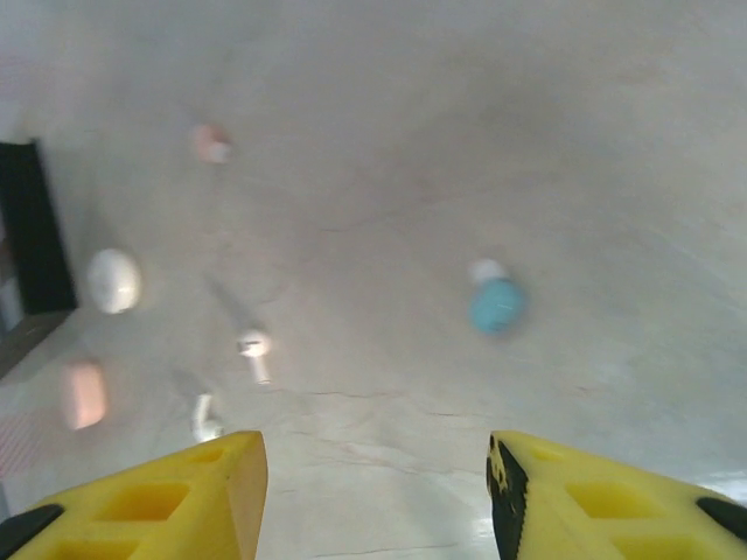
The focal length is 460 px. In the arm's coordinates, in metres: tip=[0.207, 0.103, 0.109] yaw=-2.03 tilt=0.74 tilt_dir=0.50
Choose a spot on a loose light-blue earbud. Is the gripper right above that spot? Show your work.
Loose light-blue earbud: at (496, 303)
Spot straight below the gripper: (532, 361)
Error right in the picture ≈ -0.010 m
Error up in the picture ≈ 0.022 m
Picture right, in the arm's axes = (cos(yaw), sin(yaw)) = (cos(-2.03), sin(-2.03)) = (-0.443, -0.896)
Picture up, in the arm's axes = (-sin(yaw), cos(yaw)) = (0.896, -0.443)
Move = error right × picture right + error up × picture up = -0.010 × (-0.443, -0.896) + 0.022 × (0.896, -0.443) = (0.024, -0.001) m
New position = tip + move = (0.207, 0.103) + (0.024, -0.001) = (0.231, 0.102) m
Distance to move = √(0.024² + (-0.001)²) = 0.024 m
Lined up (within 0.02 m)? 0.024 ≥ 0.02, so no
